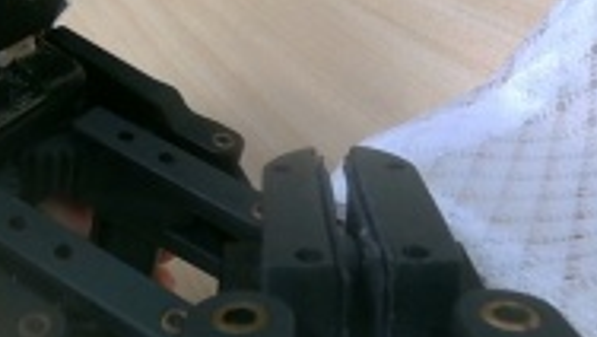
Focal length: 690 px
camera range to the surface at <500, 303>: 72 mm
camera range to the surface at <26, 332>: 98 mm
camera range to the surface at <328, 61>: 239 mm
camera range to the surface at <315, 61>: 242 mm
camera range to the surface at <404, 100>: 214 mm
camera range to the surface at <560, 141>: 173 mm
